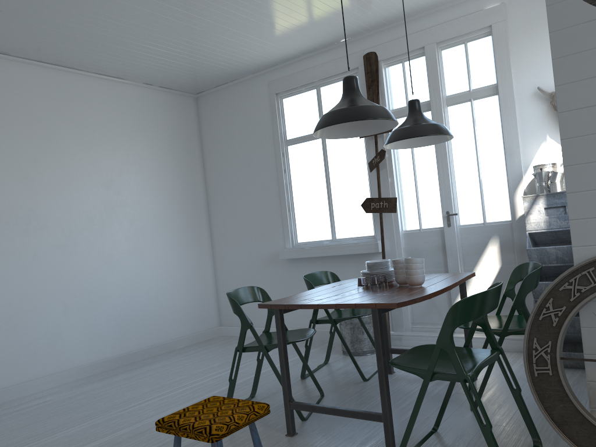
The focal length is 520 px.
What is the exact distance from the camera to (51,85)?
19.8 ft

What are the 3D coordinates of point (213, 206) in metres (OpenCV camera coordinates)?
(-1.27, -0.40, 7.77)

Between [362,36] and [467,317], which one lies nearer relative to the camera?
[467,317]

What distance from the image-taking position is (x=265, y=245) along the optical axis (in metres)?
7.21

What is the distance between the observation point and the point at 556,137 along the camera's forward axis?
4.97 meters

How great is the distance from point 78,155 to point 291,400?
4242 mm

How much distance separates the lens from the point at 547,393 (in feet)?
9.18

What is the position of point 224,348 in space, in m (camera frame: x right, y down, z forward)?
(-0.96, 1.52, 6.78)

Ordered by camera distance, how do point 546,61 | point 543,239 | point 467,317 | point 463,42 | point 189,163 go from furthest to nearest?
point 189,163 → point 463,42 → point 546,61 → point 543,239 → point 467,317

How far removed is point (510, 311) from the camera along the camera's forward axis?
359 centimetres

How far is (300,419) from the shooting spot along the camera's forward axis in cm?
384

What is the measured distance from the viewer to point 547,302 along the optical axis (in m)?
2.84

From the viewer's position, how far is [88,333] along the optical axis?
6124 millimetres

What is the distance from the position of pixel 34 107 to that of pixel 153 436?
4.02 meters

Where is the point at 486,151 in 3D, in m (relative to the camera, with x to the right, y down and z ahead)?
(1.98, -0.86, 5.42)

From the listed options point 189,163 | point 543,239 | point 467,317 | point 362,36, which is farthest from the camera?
point 189,163

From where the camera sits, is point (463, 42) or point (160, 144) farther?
point (160, 144)

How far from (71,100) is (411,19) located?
13.4 ft

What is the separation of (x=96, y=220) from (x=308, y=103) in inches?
120

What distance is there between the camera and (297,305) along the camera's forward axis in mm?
3429

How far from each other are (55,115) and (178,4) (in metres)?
2.20

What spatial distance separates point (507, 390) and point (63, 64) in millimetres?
5828

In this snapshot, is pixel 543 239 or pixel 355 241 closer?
pixel 543 239
